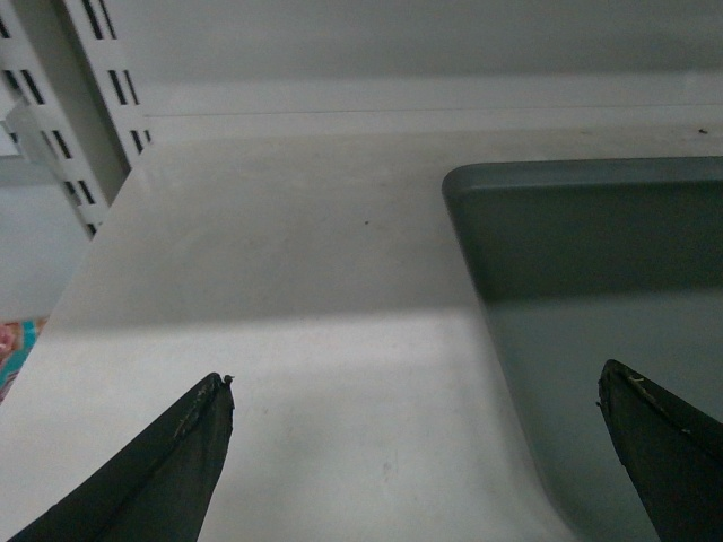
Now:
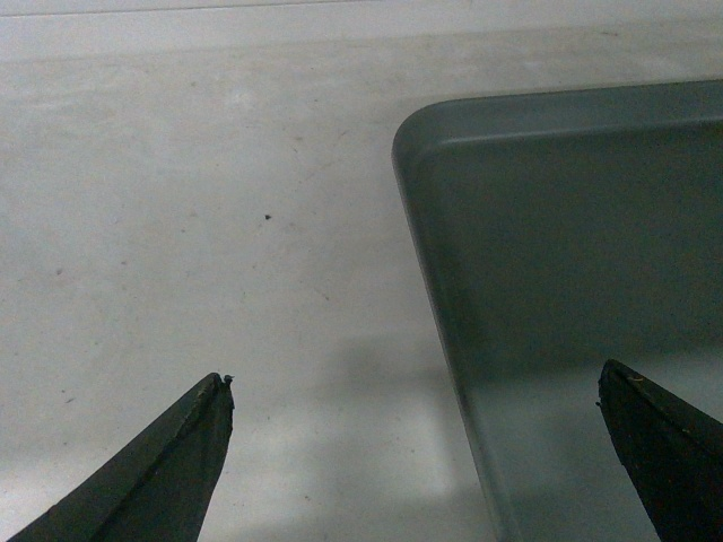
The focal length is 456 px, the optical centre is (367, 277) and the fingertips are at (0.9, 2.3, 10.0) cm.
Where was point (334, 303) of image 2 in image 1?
[408, 264]
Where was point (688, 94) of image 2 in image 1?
[632, 166]
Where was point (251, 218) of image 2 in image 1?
[357, 223]
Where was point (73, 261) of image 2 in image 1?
[258, 238]
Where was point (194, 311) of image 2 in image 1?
[328, 264]
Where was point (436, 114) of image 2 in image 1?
[468, 171]
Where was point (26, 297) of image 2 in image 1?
[235, 253]
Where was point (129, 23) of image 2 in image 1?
[275, 120]
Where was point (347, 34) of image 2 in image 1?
[410, 130]
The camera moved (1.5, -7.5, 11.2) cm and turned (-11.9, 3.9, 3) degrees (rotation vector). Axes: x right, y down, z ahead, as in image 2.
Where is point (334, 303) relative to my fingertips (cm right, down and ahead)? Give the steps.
Match in image 1: (408, 264)
Lens distortion: small
Without the rotation = (408, 264) rotated by (11.9, -3.9, -3) degrees = (374, 166)
Disparity in y = 166 − 303 = -137 px
Pixels from centre = 166 − 277 = -111 px
Depth = (focal length × move down − pixels from centre × move ahead) / disparity = (456 × (-7.5) − (-111) × 11.2) / (-137) = (-3420 − (-1243.2)) / (-137) = -2176.8 / (-137) = 15.9 cm
Right of the camera = (x − centre x) × depth / focal length = (334 − 367) × 15.9 / 456 = -1.2 cm
Down from the camera = (y − centre y) × depth / focal length = (303 − 277) × 15.9 / 456 = 0.9 cm
Offset = (right, down, depth) − fingertips = (-1.2, 0.9, 15.9) − (0.9, 2.3, 10.0) = (-2.1, -1.4, 5.9) cm
Between the fingers? no
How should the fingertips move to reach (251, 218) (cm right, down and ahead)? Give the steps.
Match in image 1: (357, 223)
Lens distortion: small
Without the rotation = (357, 223) rotated by (11.9, -3.9, -3) degrees = (319, 124)
Disparity in y = 124 − 218 = -94 px
Pixels from centre = 124 − 277 = -153 px
Depth = (focal length × move down − pixels from centre × move ahead) / disparity = (456 × (-7.5) − (-153) × 11.2) / (-94) = (-3420 − (-1713.6)) / (-94) = -1706.4 / (-94) = 18.2 cm
Right of the camera = (x − centre x) × depth / focal length = (251 − 367) × 18.2 / 456 = -4.6 cm
Down from the camera = (y − centre y) × depth / focal length = (218 − 277) × 18.2 / 456 = -2.4 cm
Offset = (right, down, depth) − fingertips = (-4.6, -2.4, 18.2) − (0.9, 2.3, 10.0) = (-5.5, -4.7, 8.2) cm
Between the fingers? no
